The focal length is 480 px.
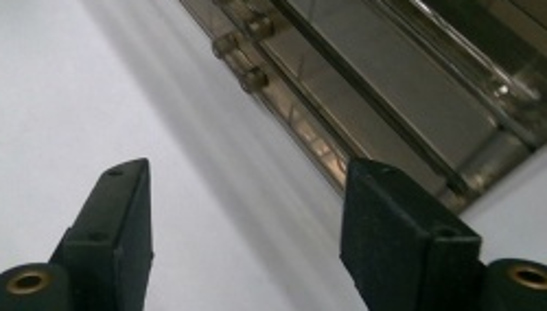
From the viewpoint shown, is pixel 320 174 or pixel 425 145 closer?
pixel 425 145

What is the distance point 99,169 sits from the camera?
0.729ft

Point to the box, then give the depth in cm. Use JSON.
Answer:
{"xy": [425, 20], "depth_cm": 13.2}

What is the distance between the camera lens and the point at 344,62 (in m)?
0.17

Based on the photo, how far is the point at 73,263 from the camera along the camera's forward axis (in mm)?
68

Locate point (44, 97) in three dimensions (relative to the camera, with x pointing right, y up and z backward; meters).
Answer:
(-0.122, 0.031, -0.239)

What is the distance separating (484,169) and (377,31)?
0.05 metres

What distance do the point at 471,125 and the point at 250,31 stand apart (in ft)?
0.35

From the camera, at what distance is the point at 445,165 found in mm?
151

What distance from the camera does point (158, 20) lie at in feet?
0.88

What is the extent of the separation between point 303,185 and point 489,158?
105mm

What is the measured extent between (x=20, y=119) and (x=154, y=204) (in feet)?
0.29

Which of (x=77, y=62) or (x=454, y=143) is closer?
(x=454, y=143)

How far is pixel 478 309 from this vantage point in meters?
0.07

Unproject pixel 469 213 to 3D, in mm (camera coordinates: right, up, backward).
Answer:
(86, -26, -225)

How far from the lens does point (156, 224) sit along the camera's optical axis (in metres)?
0.21

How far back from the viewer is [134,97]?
243mm

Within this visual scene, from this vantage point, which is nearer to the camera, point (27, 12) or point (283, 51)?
point (283, 51)
